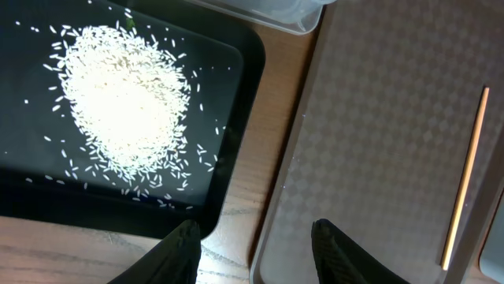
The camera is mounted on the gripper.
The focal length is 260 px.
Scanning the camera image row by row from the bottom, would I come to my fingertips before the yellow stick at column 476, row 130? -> Yes.
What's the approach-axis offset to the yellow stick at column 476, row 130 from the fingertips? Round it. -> 22cm or so.
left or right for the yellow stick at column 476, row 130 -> From what I can see, right.
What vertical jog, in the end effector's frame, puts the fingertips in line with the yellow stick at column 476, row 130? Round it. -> The TCP, moving up or down in the gripper frame to center on the yellow stick at column 476, row 130, needs to go 5cm down.
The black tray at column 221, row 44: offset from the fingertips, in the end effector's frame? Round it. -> The fingertips will meet the black tray at column 221, row 44 after a gripper-frame move of 3cm to the left, 5cm up and 18cm forward.
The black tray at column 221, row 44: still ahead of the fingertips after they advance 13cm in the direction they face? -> Yes.
